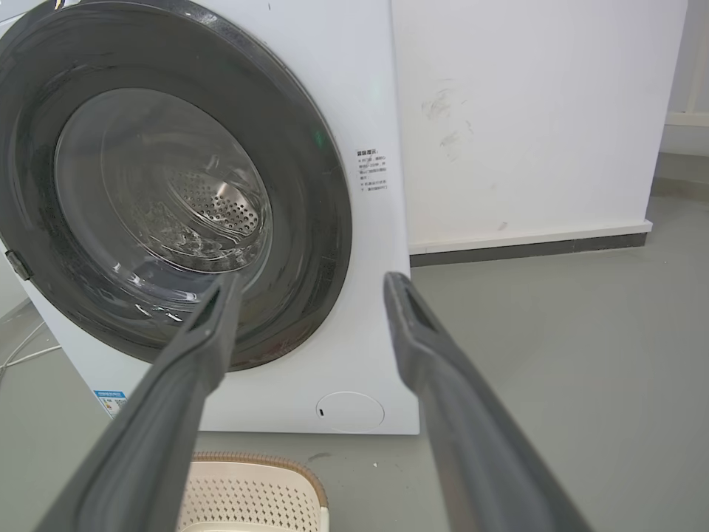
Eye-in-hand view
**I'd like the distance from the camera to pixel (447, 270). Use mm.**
1128 millimetres

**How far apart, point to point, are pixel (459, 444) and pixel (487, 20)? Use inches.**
38.9 inches

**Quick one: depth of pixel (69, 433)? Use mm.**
736 millimetres

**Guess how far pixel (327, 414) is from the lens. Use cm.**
63.0 centimetres

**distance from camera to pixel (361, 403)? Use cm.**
61.0 centimetres

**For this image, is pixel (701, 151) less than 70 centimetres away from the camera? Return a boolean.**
false

